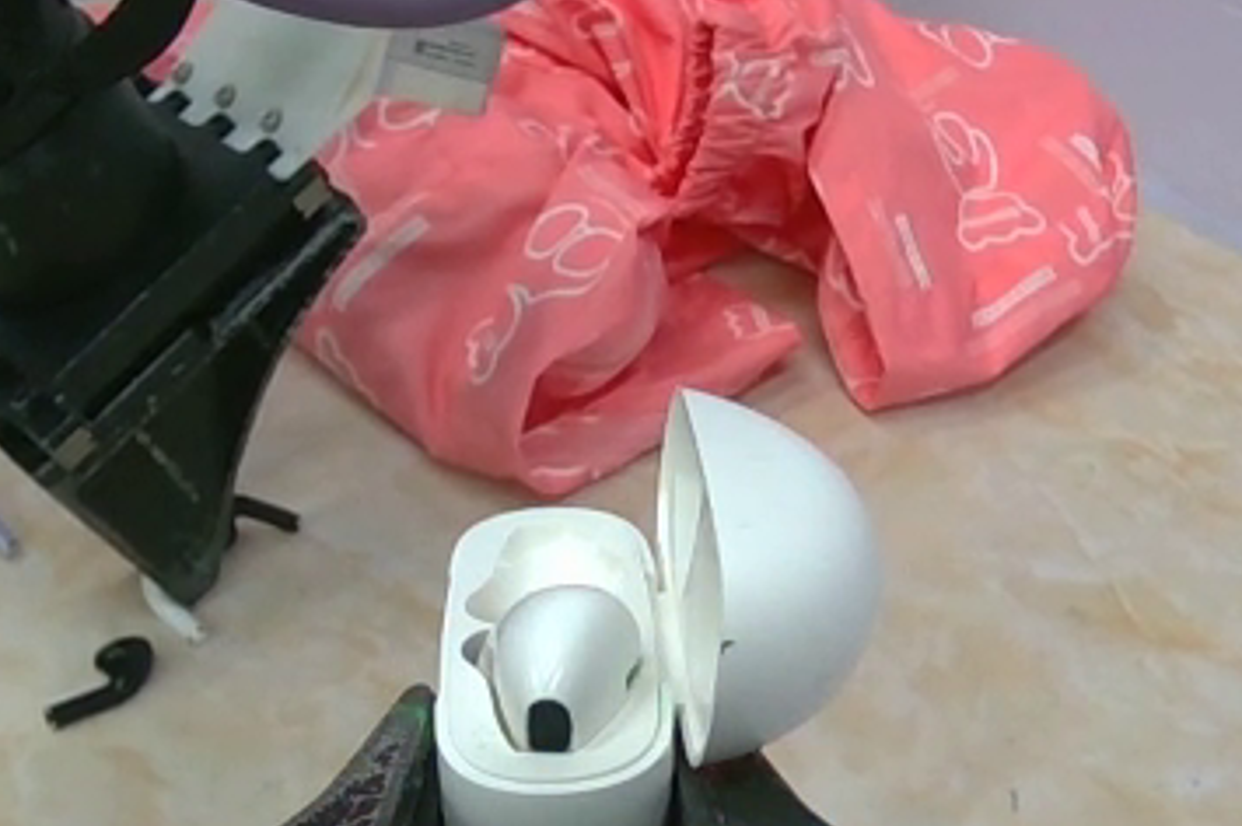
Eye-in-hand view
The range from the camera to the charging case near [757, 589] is 0.11 m.
